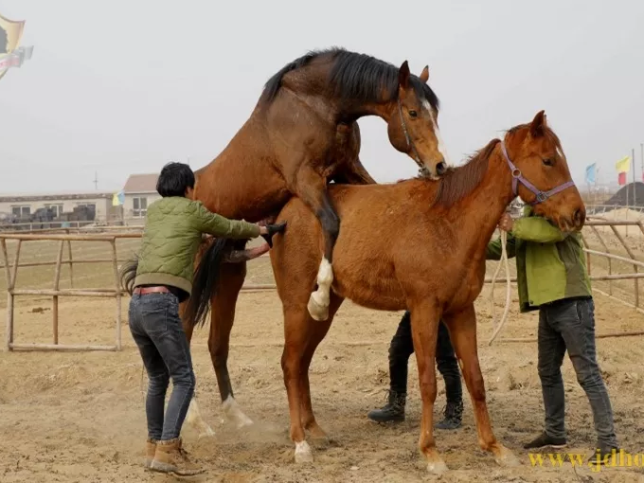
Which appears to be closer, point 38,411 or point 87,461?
point 87,461

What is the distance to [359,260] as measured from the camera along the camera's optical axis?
4.89m

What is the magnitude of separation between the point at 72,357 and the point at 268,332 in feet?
8.57

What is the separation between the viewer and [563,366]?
7.29 metres

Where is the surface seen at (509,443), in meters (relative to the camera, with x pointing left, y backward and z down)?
(-1.34, -5.03, 1.44)

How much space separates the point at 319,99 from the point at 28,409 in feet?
12.9

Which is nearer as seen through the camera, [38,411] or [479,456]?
[479,456]

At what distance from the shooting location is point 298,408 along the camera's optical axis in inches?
204

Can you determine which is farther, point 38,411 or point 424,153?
point 38,411

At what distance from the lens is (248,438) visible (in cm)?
560

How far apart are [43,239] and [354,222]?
18.7 ft

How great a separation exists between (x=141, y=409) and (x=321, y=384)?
1.80m

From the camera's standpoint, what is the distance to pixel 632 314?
1029cm

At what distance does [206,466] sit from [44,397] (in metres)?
3.07

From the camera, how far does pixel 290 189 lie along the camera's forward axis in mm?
5285

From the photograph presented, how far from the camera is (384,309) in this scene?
16.6 ft

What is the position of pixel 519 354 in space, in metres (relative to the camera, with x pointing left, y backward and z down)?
(-2.22, -7.93, 1.27)

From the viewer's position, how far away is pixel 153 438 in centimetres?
465

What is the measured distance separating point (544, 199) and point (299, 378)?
7.73ft

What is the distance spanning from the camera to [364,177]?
567cm

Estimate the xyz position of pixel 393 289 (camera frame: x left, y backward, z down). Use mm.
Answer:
(-484, -4819, 324)
